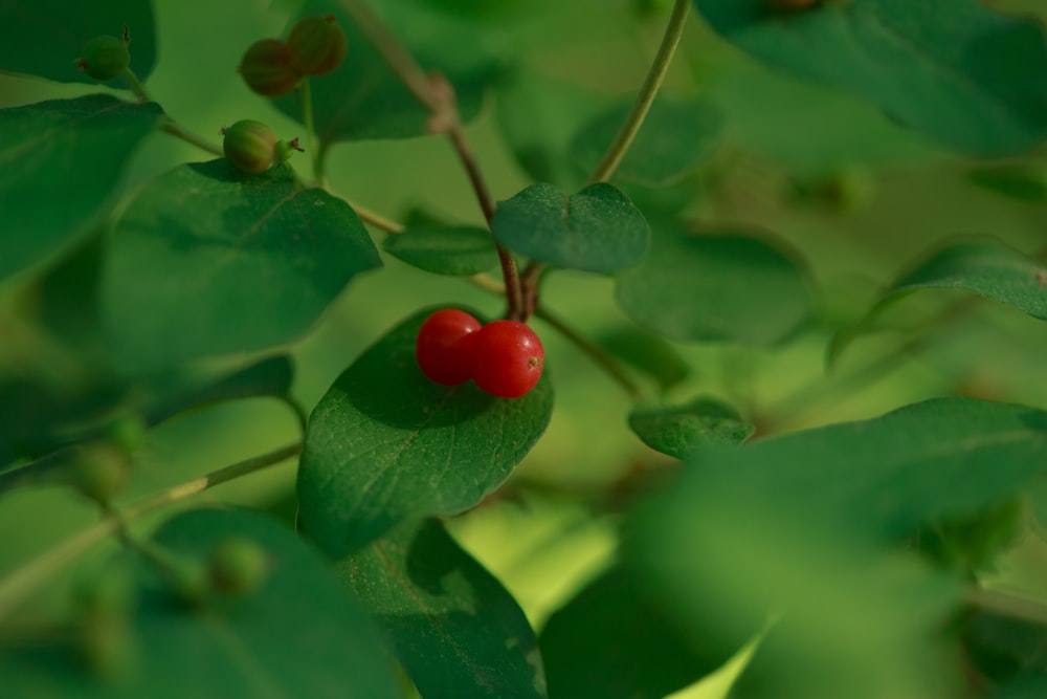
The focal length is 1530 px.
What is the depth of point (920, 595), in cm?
13.2
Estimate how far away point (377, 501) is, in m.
0.135
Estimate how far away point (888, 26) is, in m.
0.155
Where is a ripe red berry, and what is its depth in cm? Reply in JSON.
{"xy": [507, 358], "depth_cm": 14.3}
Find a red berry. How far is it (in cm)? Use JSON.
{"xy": [446, 346], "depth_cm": 14.6}
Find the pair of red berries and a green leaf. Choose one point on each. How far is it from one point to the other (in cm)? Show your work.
Pair of red berries: at (480, 353), depth ≈ 14.3 cm
Green leaf: at (226, 264), depth ≈ 12.9 cm
Offset across the image ≈ 2.2 cm
Depth offset = 14.3 - 12.9 = 1.4 cm
Total distance = √(offset across the image² + depth offset²) = √(2.2² + 1.4²) = 2.6 cm
